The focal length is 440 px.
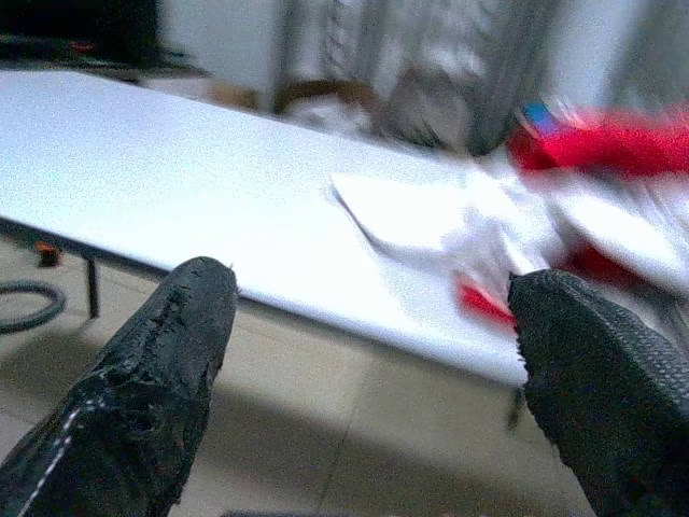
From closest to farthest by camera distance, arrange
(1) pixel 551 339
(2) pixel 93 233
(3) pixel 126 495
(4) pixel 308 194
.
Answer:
(3) pixel 126 495, (1) pixel 551 339, (2) pixel 93 233, (4) pixel 308 194

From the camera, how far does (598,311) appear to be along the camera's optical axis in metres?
0.075

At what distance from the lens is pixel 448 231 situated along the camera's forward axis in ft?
1.538

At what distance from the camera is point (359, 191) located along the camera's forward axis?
0.559 m

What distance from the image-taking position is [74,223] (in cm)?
41.5

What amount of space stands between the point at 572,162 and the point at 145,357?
0.435 metres

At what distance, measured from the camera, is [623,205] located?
386mm

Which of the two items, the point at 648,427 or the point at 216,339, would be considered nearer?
the point at 648,427

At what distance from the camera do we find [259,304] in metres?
0.376

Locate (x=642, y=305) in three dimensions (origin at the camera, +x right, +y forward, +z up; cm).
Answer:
(26.2, 38.3, -4.6)

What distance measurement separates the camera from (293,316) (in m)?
0.372

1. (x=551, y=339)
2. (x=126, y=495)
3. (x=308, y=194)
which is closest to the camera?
(x=126, y=495)

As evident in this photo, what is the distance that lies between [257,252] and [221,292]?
0.337 m

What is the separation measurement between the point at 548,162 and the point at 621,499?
0.406 m

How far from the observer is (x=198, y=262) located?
9.1 cm

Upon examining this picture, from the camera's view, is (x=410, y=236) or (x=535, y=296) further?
(x=410, y=236)

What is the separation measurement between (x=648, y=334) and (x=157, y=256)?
388mm

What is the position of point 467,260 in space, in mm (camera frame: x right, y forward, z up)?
(130, 460, -7)

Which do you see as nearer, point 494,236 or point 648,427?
point 648,427

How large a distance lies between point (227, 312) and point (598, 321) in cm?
7.0

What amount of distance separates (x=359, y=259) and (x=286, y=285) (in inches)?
3.74

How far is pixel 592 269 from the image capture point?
0.415 metres

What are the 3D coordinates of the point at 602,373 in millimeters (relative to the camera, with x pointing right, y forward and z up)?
(41, 69, -19)
